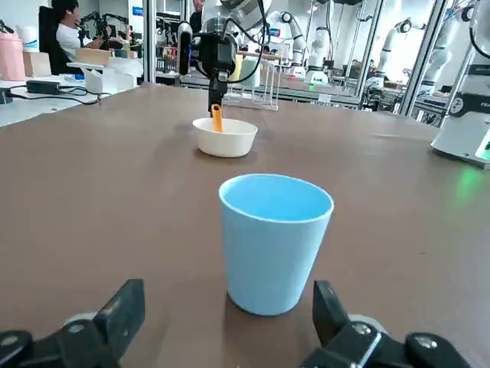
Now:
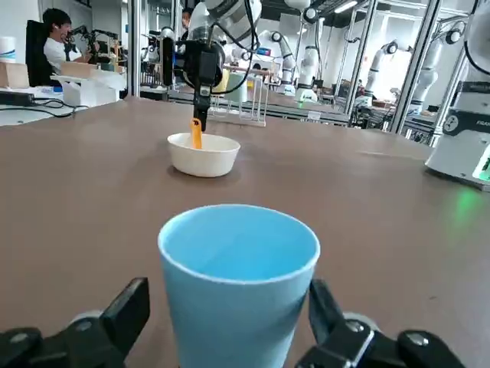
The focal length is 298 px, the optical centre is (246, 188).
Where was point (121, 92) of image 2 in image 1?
[138, 78]
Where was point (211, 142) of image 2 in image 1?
[231, 126]
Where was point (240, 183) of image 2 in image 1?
[258, 163]
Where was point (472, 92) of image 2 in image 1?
[478, 75]
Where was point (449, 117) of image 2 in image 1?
[455, 99]
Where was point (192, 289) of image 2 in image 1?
[244, 226]
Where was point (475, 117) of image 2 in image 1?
[479, 99]
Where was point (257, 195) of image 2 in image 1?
[274, 173]
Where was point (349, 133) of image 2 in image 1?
[358, 115]
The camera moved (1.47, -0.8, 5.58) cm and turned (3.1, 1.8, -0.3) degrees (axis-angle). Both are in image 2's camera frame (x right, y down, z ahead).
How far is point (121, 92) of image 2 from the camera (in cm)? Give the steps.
Same point in image 1: (138, 78)
Lens distortion: small
With the camera's turn undone = (138, 78) rotated by (-3.1, -1.8, 0.3) degrees = (130, 94)
Parallax in x = 130 − 121 = 9 px, too small to triangulate
Estimated depth ≈ 125.6 cm
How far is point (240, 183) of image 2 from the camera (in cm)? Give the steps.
Same point in image 1: (258, 163)
Lens distortion: small
With the camera's turn undone = (258, 163) rotated by (-3.1, -1.8, 0.3) degrees = (249, 179)
Parallax in x = 249 − 240 = 9 px, too small to triangulate
Estimated depth ≈ 46.4 cm
